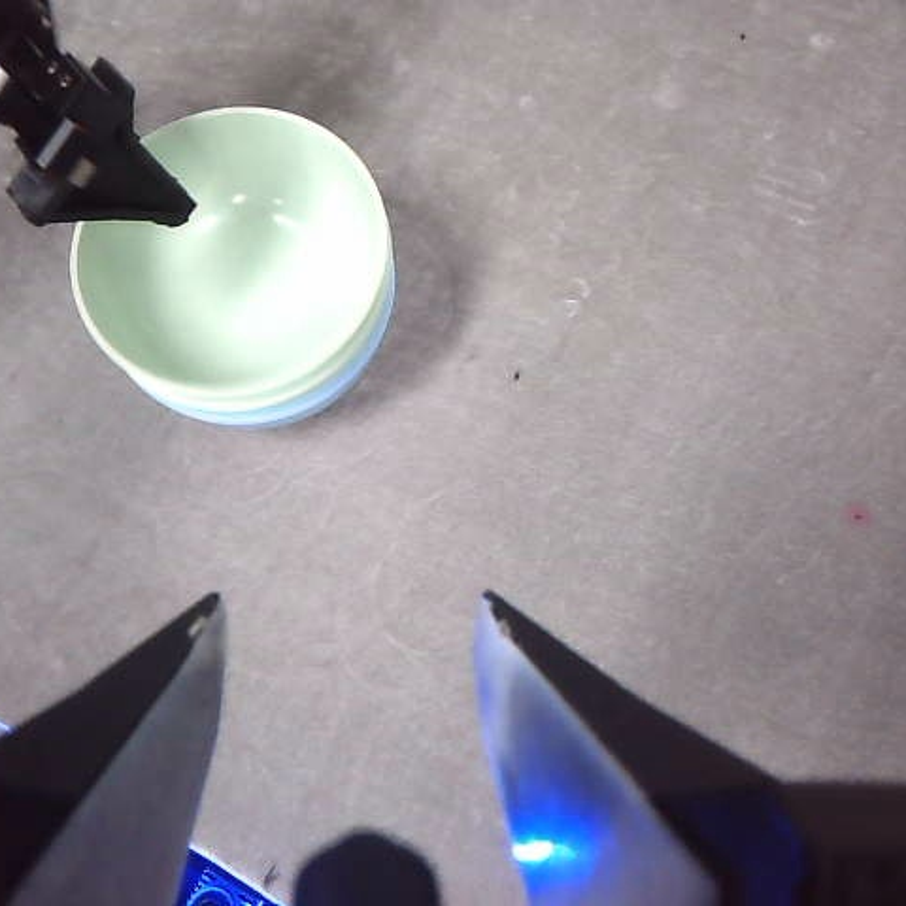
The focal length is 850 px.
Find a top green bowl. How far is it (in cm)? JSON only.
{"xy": [231, 310], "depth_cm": 43.0}
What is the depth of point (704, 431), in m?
0.390
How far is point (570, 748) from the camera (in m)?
0.092
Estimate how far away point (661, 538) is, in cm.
37.7
